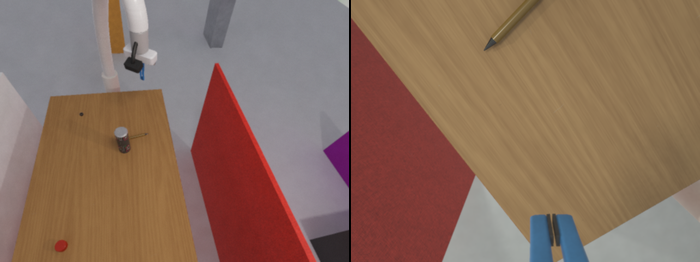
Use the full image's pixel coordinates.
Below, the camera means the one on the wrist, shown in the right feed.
Q1. Now determine: the marker near (511, 22) or the surface at (670, 170), which is farther from the camera?
A1. surface at (670, 170)

Q2. Given 0.2m, is the surface at (491, 14) nearer the camera than that?
A2. No.

Q3. I'd like the distance from the camera to the surface at (449, 6). (Unit: metres) Number only.
A3. 0.332

Q4. The surface at (525, 255) — depth? (Unit: metres) Number only.
A4. 1.342

